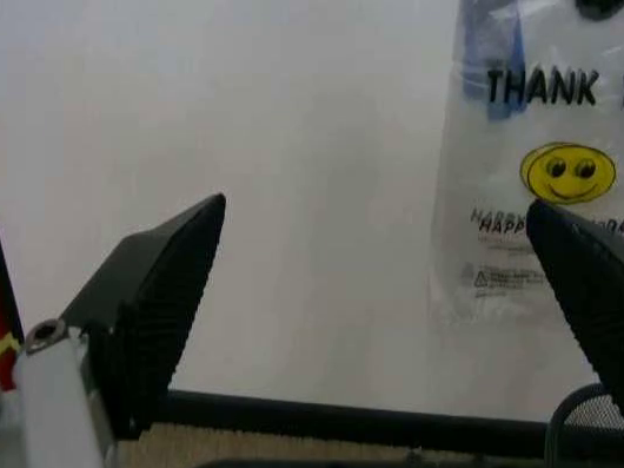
What's the biggest dimension of the yellow smiley @ x=564, y=172?
Answer:
0.119 meters
please estimate depth for the yellow smiley @ x=564, y=172
Answer:
0.483 meters
